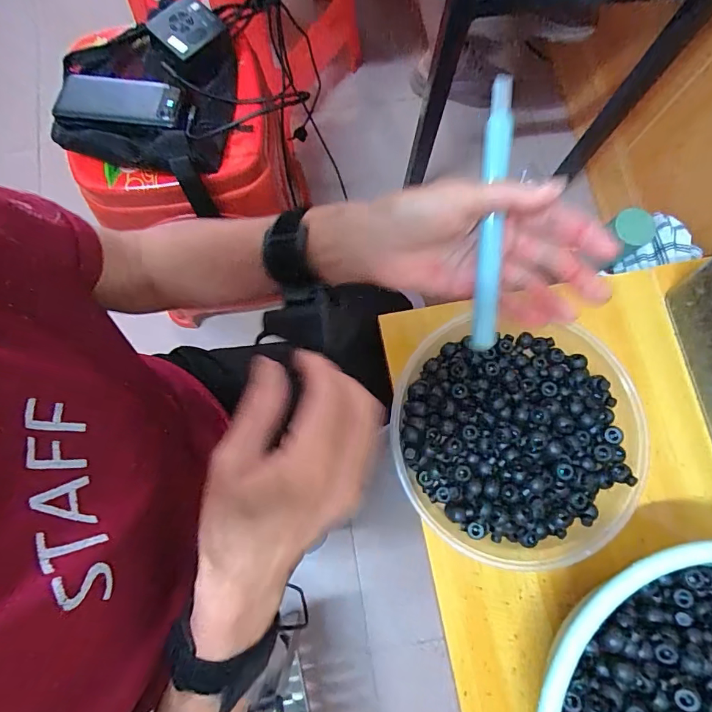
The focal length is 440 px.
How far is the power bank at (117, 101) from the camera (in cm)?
54.3
